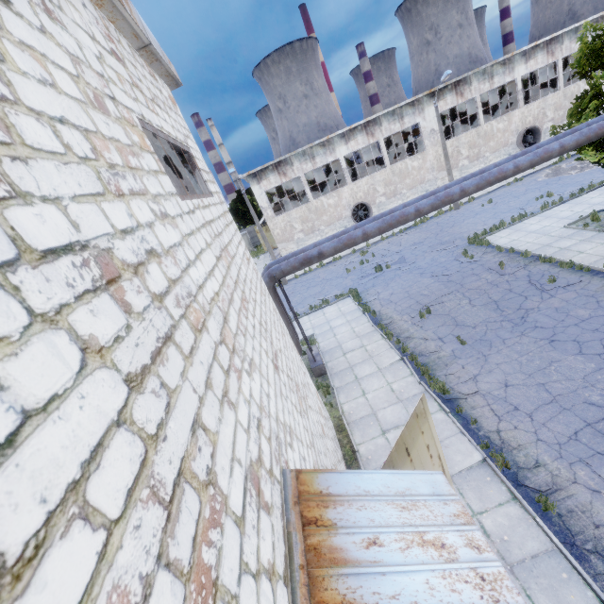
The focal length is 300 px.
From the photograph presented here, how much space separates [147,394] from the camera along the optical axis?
1.67 metres

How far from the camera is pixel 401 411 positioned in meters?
10.1

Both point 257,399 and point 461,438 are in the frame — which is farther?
point 461,438

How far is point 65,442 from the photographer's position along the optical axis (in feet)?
3.62

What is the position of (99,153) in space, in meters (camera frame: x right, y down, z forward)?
(-1.55, -1.14, 2.32)

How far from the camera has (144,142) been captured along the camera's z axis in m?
3.52

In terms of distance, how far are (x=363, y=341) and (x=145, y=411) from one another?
13743mm

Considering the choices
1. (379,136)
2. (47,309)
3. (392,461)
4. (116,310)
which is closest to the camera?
(47,309)

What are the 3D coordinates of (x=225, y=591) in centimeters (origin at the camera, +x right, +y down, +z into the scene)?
(-41, 153, 159)

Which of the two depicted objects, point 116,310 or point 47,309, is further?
point 116,310

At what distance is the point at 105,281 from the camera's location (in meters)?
1.72

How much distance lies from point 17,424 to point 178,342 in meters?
1.29

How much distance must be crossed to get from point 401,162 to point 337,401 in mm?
26367

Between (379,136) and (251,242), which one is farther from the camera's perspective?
(251,242)

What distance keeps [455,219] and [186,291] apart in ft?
88.5

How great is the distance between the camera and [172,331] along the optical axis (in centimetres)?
223

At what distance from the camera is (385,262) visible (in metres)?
22.6

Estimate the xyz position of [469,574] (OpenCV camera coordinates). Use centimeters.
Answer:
(145, 236, 262)

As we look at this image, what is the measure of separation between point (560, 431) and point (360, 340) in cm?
821

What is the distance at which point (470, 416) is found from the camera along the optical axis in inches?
356

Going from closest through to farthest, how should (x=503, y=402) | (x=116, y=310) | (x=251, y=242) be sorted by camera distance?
1. (x=116, y=310)
2. (x=503, y=402)
3. (x=251, y=242)

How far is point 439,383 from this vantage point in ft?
33.6

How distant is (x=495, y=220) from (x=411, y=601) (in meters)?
24.4
